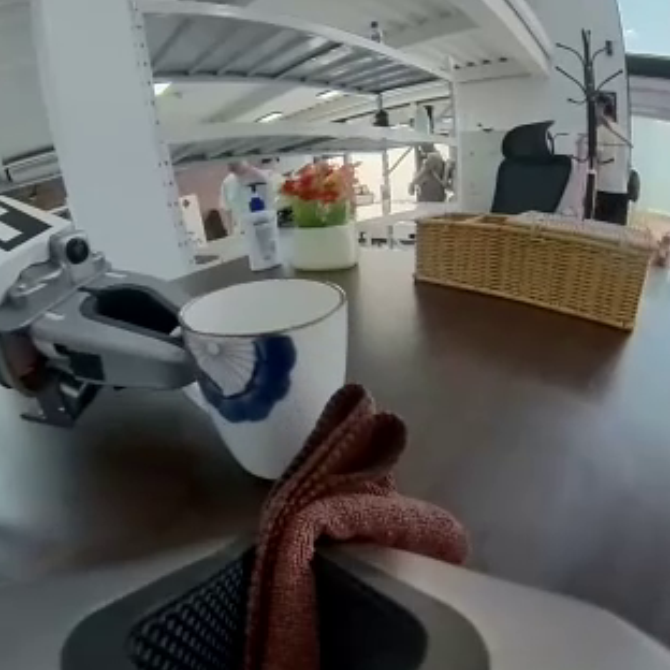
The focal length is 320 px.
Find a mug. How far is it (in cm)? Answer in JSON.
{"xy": [267, 344], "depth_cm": 13.5}
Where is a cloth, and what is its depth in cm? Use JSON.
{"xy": [333, 490], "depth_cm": 10.1}
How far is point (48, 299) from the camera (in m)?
0.167
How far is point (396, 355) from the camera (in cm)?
29.0
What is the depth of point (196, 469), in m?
0.201
